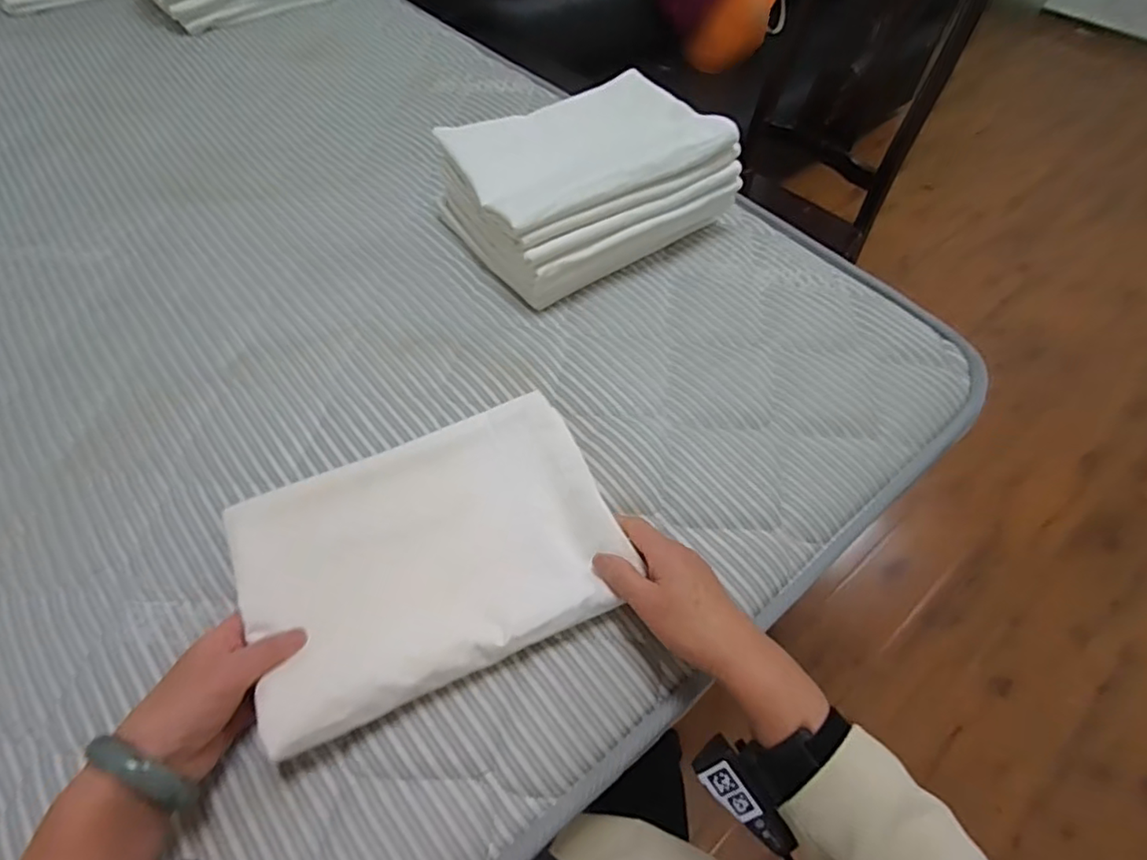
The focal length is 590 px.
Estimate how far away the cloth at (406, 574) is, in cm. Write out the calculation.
Edge pixels: (257, 734), (641, 561)
Actual span ~ 33.0 cm
Span in the image = sqrt((641 - 257)**2 + (734 - 561)**2) = 421 px
Depth = focal length * actual span / span in the image = 590 * 33.0 / 421 = 46.2 cm
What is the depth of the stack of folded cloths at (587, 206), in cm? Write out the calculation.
Edge pixels: (443, 221), (739, 132)
Actual span ~ 36.1 cm
Span in the image = sqrt((739 - 443)**2 + (221 - 132)**2) = 309 px
Depth = focal length * actual span / span in the image = 590 * 36.1 / 309 = 68.9 cm
